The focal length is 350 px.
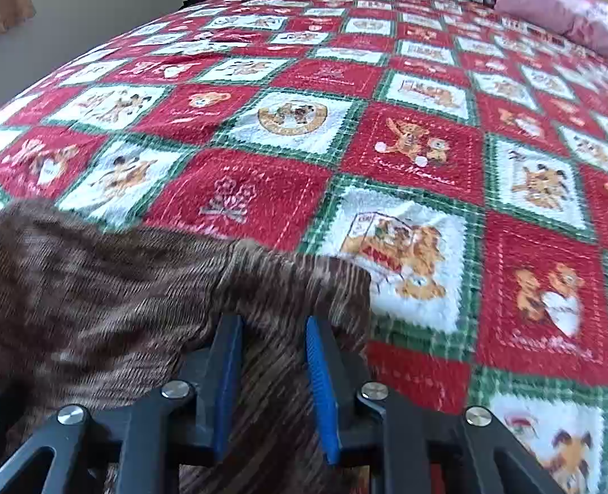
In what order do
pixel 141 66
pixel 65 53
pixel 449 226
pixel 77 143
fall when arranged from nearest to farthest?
pixel 449 226, pixel 77 143, pixel 141 66, pixel 65 53

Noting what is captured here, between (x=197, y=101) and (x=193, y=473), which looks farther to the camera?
(x=197, y=101)

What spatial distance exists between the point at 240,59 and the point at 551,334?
15.36 inches

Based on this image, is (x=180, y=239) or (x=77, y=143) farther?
(x=77, y=143)

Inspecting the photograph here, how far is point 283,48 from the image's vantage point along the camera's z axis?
14.44 inches

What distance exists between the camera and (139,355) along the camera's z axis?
0.106 m

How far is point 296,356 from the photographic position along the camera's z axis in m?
0.114

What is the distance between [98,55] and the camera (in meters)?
0.460

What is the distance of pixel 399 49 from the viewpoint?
398 millimetres

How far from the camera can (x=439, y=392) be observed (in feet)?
0.404

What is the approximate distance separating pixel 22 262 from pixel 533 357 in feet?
0.784

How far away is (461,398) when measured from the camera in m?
0.121

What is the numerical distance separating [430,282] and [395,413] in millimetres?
98

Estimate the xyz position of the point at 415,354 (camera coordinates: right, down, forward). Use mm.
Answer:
(47, 45, 135)

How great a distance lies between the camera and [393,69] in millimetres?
324

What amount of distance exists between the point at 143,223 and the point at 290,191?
87 mm

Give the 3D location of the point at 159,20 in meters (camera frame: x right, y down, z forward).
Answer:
(-0.329, -0.536, 0.639)

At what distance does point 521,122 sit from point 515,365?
24.3cm

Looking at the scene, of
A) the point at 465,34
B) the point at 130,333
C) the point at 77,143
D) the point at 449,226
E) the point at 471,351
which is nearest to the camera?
the point at 130,333

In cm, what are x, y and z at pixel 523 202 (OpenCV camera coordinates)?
(14.4, -2.7, 19.3)

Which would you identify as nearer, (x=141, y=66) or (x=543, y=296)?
(x=543, y=296)

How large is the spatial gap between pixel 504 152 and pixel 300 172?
160mm

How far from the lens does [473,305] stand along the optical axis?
0.148 meters
